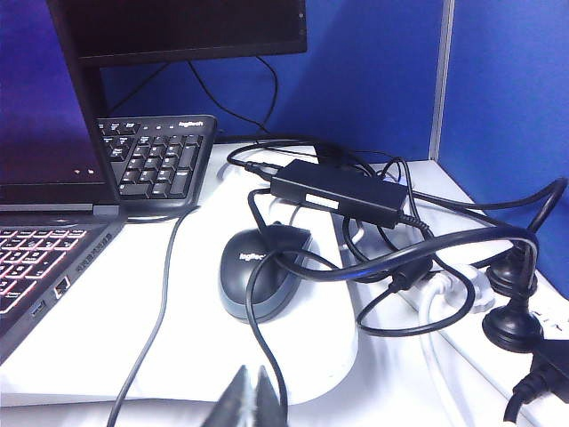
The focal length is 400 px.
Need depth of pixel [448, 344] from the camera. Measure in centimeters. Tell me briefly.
The range from the camera to pixel [448, 344] is 31.6 centimeters.
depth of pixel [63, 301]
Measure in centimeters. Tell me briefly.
The distance from the camera to pixel [63, 301] is 29.7 centimeters.
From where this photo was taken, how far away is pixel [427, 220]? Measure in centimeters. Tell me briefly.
Seen from the camera, pixel [427, 220] lies at a depth of 51.1 centimeters.
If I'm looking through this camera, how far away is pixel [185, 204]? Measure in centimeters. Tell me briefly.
Looking through the camera, pixel [185, 204] is about 41.3 centimeters away.
